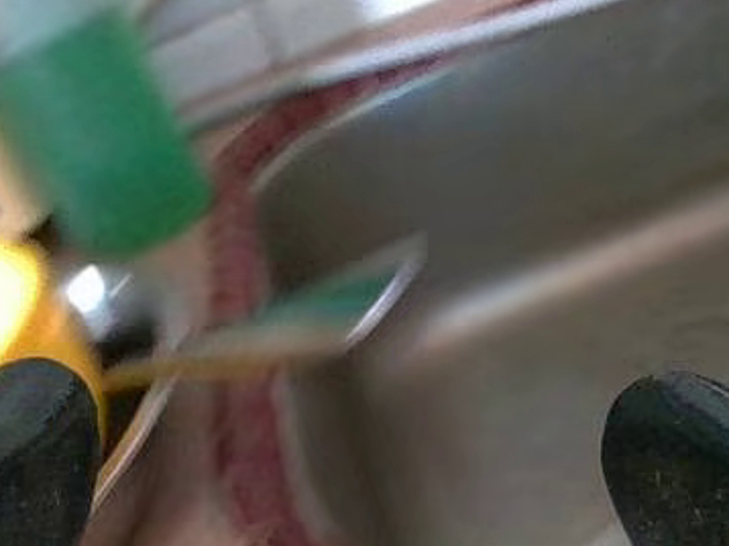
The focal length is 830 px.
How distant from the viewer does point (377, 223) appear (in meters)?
0.414

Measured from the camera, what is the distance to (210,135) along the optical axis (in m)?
0.409

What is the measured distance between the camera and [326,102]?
0.404 metres

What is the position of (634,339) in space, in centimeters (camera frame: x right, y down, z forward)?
(13.5, 3.4, 42.1)

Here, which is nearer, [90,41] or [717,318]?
[90,41]

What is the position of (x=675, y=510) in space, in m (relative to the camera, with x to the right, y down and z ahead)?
(0.034, 0.026, 0.089)

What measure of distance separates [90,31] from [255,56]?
19.8 centimetres

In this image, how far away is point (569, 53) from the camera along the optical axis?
0.410m

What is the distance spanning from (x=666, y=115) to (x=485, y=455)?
0.644 ft

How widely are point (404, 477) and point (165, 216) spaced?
15.7 cm

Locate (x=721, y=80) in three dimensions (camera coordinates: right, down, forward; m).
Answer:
(0.177, -0.095, 0.431)

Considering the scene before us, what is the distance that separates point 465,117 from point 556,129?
0.048 metres

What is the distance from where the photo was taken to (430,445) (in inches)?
15.42

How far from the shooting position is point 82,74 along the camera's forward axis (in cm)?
28.3

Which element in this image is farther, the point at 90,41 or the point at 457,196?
the point at 457,196

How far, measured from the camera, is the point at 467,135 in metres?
0.418

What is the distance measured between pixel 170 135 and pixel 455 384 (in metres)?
0.199

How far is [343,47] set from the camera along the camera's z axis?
46.0 cm

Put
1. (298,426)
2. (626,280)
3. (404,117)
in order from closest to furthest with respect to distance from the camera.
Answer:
(298,426) → (404,117) → (626,280)

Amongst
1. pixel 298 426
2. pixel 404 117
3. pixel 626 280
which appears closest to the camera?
pixel 298 426

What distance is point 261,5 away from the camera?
0.464m

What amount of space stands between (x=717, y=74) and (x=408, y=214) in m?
0.167
